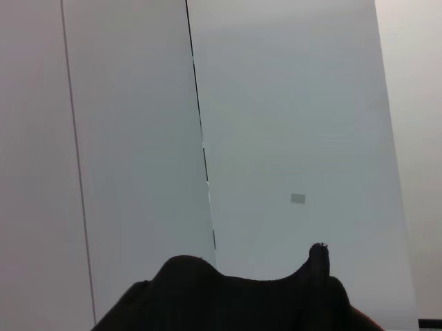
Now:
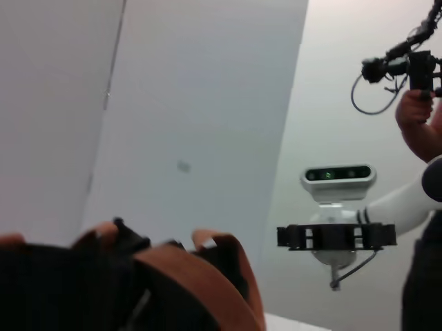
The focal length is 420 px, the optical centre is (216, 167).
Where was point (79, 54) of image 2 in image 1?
[139, 93]
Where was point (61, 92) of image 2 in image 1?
[133, 135]
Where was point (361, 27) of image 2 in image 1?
out of view
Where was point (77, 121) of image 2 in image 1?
[154, 156]
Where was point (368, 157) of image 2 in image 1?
out of view
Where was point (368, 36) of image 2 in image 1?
out of view
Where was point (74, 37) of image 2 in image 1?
[131, 78]
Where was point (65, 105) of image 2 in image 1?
[140, 146]
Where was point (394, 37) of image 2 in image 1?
out of view
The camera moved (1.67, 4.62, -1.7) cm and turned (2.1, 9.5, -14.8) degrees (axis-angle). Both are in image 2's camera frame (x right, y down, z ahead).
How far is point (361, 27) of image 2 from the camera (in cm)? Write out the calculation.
Match in image 1: out of view, so can't triangulate
Depth by eye ≈ 177.1 cm
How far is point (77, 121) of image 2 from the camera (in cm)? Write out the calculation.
Match in image 1: (154, 156)
Lens distortion: small
Without the rotation = (154, 156) rotated by (-2.1, -9.5, 14.8) degrees = (84, 146)
Parallax in y = 146 − 121 = 25 px
Pixels from centre = 146 − 167 = -21 px
Depth = (focal length × move down − pixels from centre × move ahead) / parallax = (420 × 4.62 − (-21) × (-1.7)) / 25 = (1940.4 − 35.7) / 25 = 1904.7 / 25 = 76.2 cm
